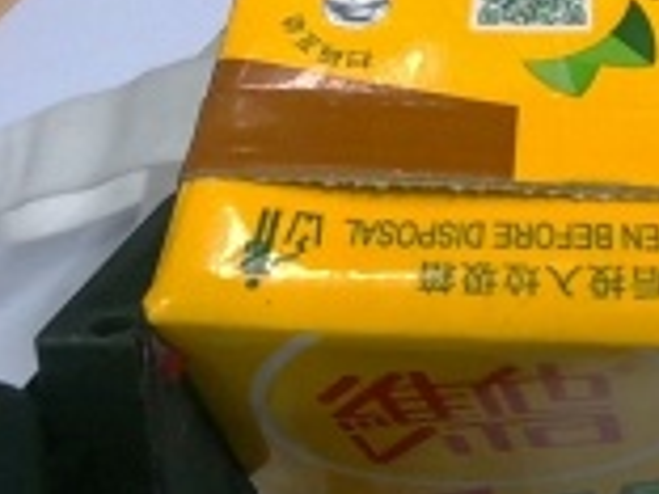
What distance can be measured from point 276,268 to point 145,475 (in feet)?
0.063

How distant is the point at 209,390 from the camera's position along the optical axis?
7.7cm

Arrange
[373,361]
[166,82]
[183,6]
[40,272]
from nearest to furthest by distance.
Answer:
[373,361] → [166,82] → [40,272] → [183,6]

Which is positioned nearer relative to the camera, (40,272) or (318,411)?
(318,411)

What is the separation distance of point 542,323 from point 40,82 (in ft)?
1.182

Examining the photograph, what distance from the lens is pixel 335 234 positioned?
69 millimetres

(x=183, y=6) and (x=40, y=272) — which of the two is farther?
(x=183, y=6)

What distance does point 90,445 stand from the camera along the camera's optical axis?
2.89 inches

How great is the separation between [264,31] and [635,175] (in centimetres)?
3.4

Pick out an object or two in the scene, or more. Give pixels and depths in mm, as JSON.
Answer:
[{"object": "carton", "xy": [601, 331], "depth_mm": 62}]

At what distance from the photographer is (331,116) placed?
7.5 cm

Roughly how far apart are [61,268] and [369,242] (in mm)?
285

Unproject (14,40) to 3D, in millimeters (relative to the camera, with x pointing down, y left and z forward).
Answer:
(-88, 130, 409)

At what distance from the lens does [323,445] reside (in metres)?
0.082

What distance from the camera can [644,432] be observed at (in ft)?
0.239

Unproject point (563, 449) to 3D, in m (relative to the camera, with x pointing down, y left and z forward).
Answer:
(0.017, -0.020, 0.077)

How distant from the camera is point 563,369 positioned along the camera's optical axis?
0.217 feet

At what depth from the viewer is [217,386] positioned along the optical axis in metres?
0.075
